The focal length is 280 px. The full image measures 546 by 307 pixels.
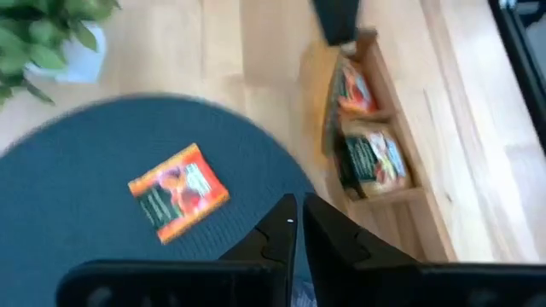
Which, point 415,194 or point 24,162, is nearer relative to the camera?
point 415,194

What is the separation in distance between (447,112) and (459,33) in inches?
4.53

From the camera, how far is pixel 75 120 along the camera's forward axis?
29.4cm

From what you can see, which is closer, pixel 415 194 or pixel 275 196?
pixel 415 194

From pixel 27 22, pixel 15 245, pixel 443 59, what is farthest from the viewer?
pixel 443 59

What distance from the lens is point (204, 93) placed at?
31.0cm

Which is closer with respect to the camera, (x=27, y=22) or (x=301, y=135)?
(x=27, y=22)

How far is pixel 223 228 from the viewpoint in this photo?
0.881 ft

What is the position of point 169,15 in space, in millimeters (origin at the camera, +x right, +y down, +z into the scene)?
(-131, -174, 339)

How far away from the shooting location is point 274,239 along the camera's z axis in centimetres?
6.6

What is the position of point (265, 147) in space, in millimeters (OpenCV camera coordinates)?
(-10, -9, 293)

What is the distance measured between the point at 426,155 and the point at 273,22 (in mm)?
239

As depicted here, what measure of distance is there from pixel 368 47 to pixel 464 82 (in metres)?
0.139

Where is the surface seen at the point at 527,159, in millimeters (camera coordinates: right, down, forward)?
(277, 3, 300)

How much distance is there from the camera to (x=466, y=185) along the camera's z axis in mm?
290

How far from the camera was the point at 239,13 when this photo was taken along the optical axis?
0.343 m

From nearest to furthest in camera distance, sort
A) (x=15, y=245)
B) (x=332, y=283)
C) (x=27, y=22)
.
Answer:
(x=332, y=283), (x=27, y=22), (x=15, y=245)

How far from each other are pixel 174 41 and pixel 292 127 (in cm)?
17.7

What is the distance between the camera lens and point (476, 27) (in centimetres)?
34.9

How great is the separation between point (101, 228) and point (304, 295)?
0.665ft

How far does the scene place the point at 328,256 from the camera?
7.9 cm

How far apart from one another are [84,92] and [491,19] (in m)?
0.508

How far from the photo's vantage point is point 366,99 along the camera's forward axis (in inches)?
10.41
